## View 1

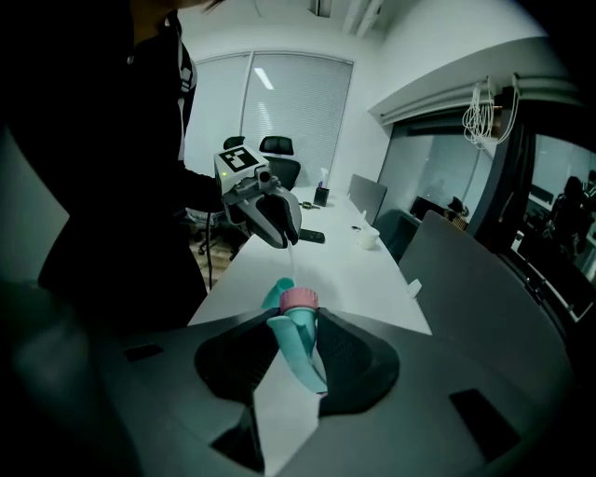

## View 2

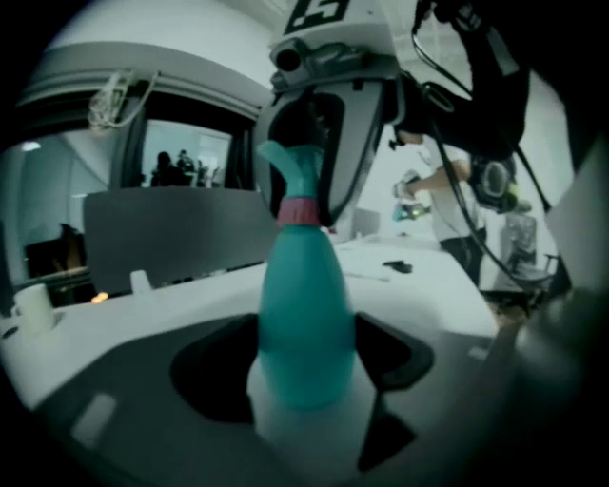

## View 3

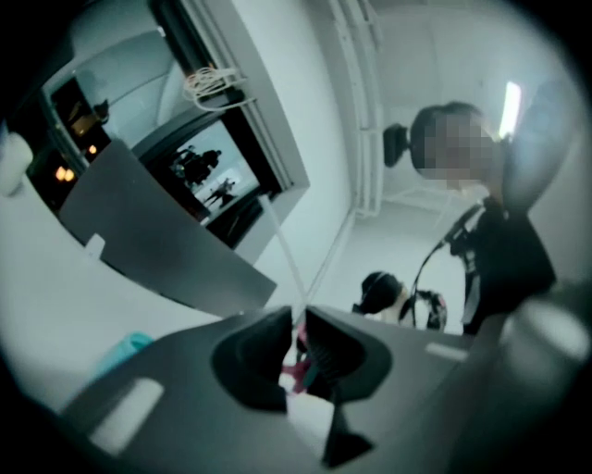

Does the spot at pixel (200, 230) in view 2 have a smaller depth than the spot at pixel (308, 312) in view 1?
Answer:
No
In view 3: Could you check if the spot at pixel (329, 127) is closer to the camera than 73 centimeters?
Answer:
No
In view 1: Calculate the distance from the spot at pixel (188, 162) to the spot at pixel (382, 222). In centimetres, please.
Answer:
About 284.7 centimeters
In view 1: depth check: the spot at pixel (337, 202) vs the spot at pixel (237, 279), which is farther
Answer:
The spot at pixel (337, 202)
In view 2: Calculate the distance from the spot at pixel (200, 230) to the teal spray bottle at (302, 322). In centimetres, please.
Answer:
About 39.2 centimeters
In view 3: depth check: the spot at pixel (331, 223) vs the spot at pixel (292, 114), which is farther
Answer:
The spot at pixel (331, 223)
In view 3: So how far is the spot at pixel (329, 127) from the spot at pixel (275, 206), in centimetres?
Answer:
About 97.3 centimeters
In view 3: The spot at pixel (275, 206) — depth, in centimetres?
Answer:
About 105.1 centimeters
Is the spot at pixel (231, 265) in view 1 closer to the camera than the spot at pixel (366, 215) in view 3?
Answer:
Yes
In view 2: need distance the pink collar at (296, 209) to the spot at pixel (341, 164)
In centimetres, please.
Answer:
About 3.1 centimeters
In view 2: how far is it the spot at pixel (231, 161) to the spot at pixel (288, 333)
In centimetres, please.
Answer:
About 126.5 centimeters
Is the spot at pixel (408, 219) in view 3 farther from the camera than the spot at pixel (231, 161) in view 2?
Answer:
Yes
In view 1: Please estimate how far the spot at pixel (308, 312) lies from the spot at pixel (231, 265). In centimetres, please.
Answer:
About 34.7 centimeters
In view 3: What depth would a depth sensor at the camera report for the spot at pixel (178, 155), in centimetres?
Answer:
About 65.7 centimeters
